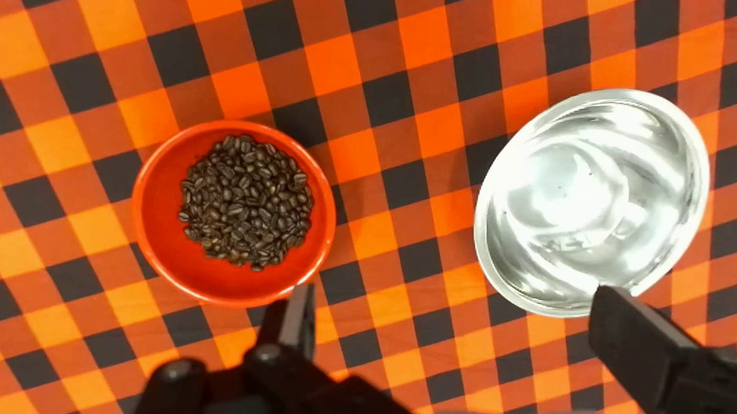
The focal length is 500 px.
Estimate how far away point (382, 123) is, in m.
0.449
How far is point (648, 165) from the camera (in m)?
0.435
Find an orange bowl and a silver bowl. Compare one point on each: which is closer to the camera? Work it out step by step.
Orange bowl: pixel (161, 218), depth ≈ 43.5 cm
Silver bowl: pixel (592, 203), depth ≈ 48.5 cm
Depths: 43.5 < 48.5
Answer: orange bowl
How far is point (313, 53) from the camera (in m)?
0.421
